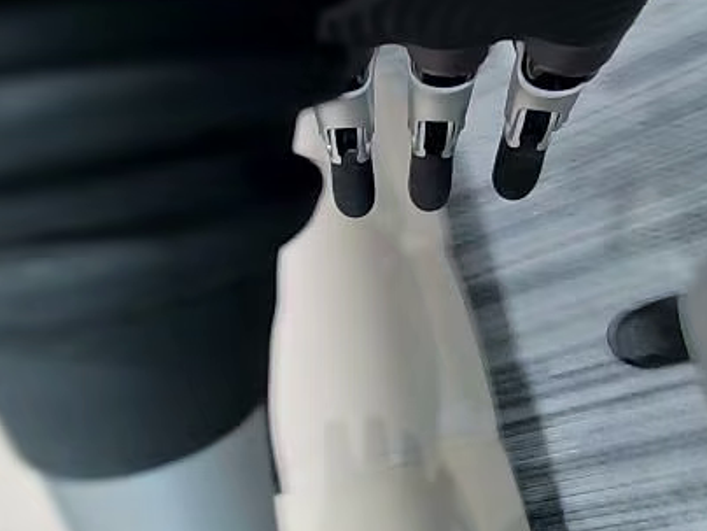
1. Find the distance between the point at x=588, y=16 and the camera. (Unit: millimetres) Roughly is fine. Digits only.
82
2. Estimate the camera's range to the point at x=650, y=207. (Unit: millimetres) Roughly is fine. Digits only.
560
3. Who's farther from the camera here, the point at x=524, y=388 or the point at x=538, y=104?
point at x=524, y=388
